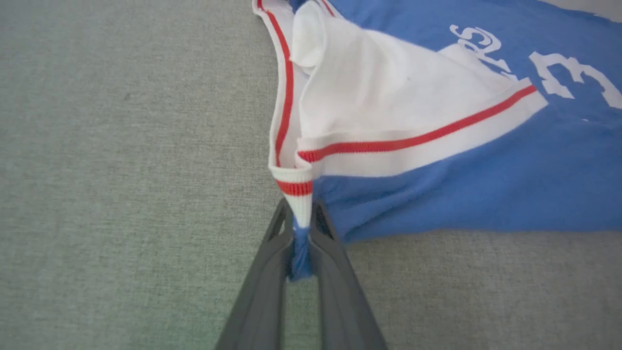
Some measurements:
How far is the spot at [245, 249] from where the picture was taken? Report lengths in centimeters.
11.0 cm
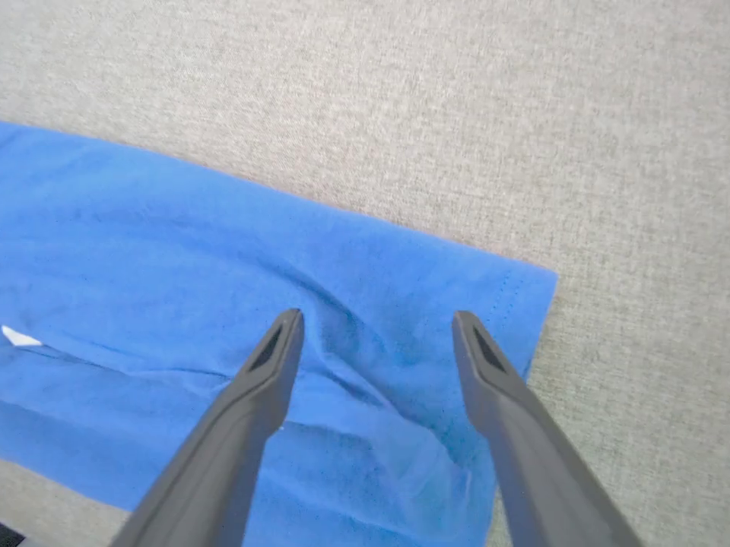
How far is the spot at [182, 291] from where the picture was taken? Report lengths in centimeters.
16.5 cm
